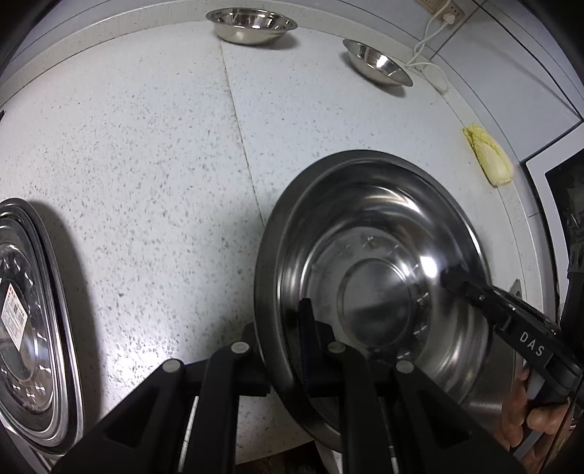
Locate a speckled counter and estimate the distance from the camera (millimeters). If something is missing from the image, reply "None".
(145, 153), 126mm
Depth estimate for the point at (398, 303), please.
The point at (398, 303) lies at roughly 151mm from the camera.
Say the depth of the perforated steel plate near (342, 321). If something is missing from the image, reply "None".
None
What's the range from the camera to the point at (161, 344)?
Relative to the camera, the point at (161, 344) sits at a depth of 101mm.
